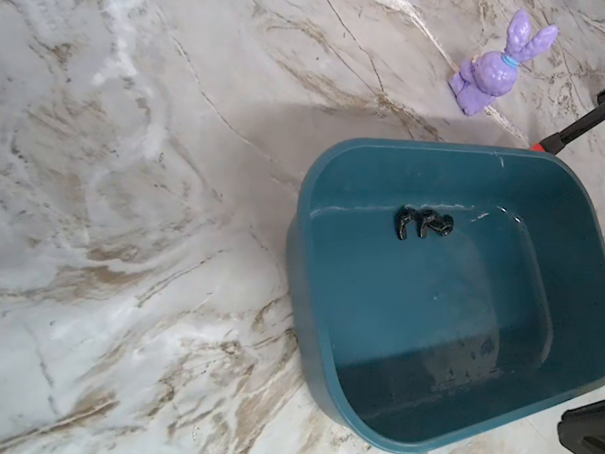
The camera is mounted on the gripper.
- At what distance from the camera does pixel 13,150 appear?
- About 26.6 centimetres
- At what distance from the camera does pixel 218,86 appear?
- About 31.6 centimetres
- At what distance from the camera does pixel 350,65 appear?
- About 36.0 centimetres
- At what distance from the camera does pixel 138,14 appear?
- About 31.4 centimetres
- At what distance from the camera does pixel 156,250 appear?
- About 27.1 centimetres
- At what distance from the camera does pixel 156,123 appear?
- About 29.5 centimetres
